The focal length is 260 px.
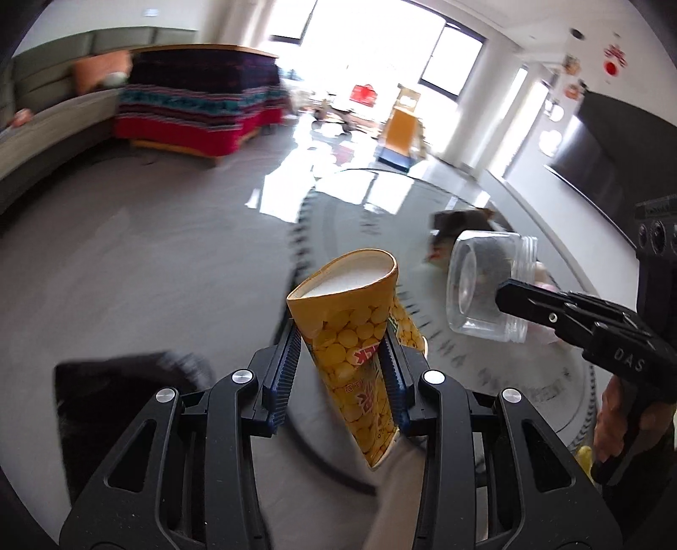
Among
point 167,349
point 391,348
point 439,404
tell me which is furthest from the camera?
point 167,349

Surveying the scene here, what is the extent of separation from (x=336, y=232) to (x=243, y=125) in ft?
4.22

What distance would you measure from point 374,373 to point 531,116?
11.164ft

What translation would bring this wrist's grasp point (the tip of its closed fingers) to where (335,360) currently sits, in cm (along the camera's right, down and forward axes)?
(-0.2, 0.3, -2.6)

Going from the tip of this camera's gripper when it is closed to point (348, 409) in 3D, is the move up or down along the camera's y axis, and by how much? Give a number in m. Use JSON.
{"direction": "down", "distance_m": 0.028}

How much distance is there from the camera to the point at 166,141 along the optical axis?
1.04m

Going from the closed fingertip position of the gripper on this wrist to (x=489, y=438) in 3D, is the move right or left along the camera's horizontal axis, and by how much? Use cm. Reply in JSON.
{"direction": "right", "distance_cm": 5.0}

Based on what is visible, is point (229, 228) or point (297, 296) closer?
point (297, 296)

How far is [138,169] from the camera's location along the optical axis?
990 millimetres

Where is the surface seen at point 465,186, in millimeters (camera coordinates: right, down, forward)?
(1491, -1010, 2747)

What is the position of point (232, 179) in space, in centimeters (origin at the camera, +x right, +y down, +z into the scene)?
(-54.7, -46.9, 118.9)

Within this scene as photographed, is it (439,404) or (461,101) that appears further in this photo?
(461,101)

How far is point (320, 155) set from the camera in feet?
5.92

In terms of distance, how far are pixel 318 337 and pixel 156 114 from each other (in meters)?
1.50

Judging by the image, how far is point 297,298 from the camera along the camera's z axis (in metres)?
0.11

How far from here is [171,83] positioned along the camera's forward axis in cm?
82.2

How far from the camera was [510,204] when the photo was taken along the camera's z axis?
178.6cm

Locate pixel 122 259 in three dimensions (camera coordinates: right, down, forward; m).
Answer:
(-0.728, -0.039, 0.644)

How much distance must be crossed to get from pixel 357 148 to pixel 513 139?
203.5cm

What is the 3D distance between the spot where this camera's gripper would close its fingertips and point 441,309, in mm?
246

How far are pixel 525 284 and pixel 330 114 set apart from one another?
2.99 metres

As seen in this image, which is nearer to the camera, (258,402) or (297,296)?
(258,402)

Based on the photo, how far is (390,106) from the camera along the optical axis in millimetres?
2677

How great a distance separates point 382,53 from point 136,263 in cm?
349.9

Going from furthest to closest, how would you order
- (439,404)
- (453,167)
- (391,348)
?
(453,167), (391,348), (439,404)

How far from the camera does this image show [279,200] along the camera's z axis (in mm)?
1183

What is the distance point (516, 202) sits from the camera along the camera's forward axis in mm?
1709
